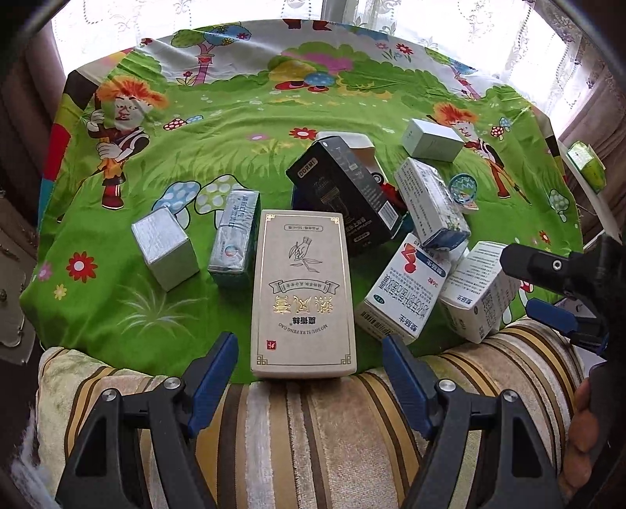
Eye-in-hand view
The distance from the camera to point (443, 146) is 25.3cm.
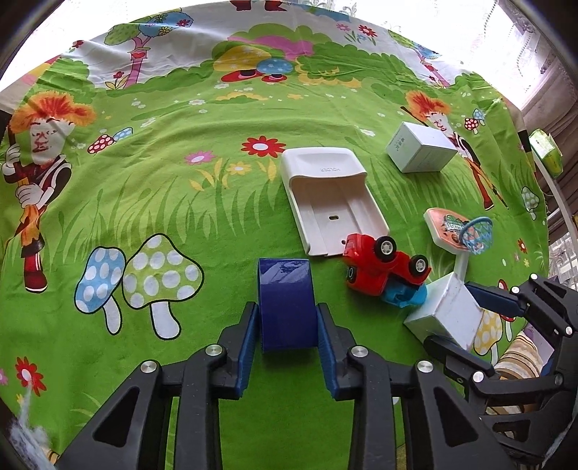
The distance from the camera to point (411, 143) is 17.0cm.
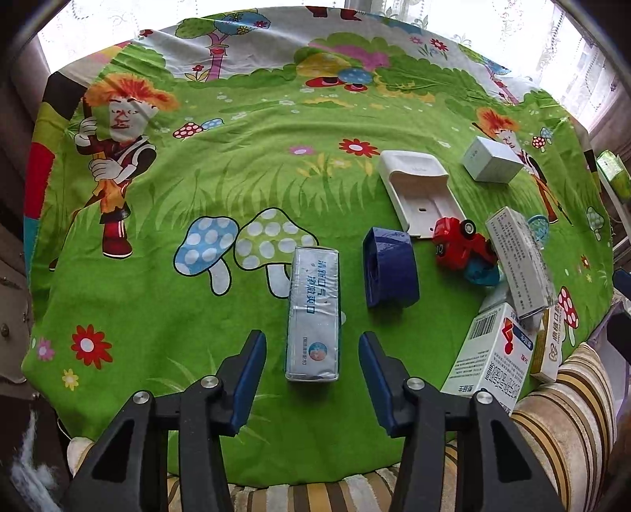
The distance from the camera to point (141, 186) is 17.1cm.
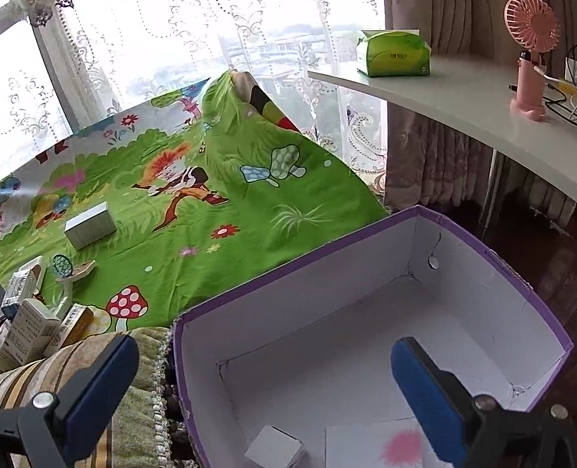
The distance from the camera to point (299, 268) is 30.6cm.
